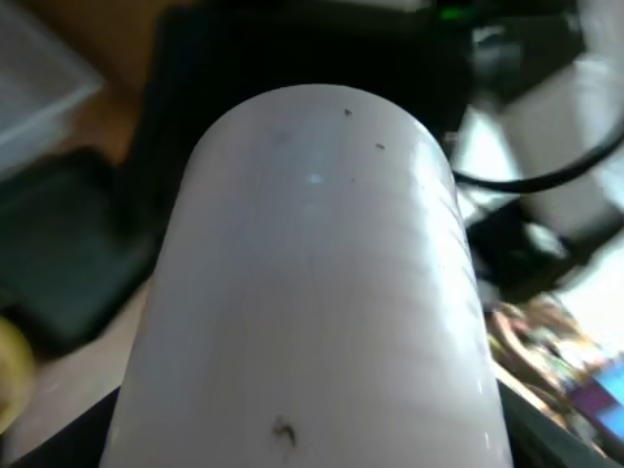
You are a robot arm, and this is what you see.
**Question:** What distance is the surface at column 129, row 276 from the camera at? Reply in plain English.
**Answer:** About 53.2 centimeters from the camera.

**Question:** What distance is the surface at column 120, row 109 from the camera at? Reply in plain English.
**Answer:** About 74.1 centimeters from the camera.

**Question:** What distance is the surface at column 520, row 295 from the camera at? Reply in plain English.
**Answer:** About 39.2 centimeters from the camera.

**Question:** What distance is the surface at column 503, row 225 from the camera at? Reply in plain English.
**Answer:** About 41.2 centimeters from the camera.

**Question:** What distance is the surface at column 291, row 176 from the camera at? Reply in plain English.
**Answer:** About 8.0 centimeters from the camera.

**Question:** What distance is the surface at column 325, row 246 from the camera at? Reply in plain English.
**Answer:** About 7.0 centimeters from the camera.

